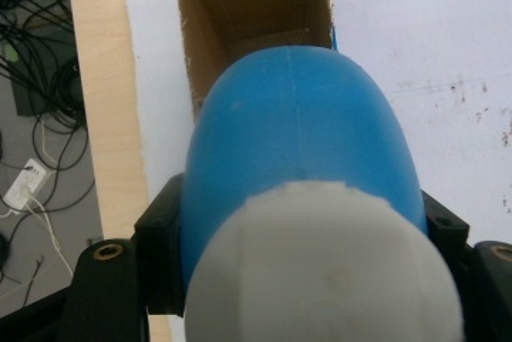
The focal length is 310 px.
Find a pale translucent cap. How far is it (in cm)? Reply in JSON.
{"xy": [319, 270], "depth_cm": 5.9}
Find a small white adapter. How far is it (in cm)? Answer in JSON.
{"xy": [34, 174], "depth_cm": 116.6}
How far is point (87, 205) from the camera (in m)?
1.15
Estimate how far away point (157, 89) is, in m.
0.39
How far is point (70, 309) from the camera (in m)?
0.06
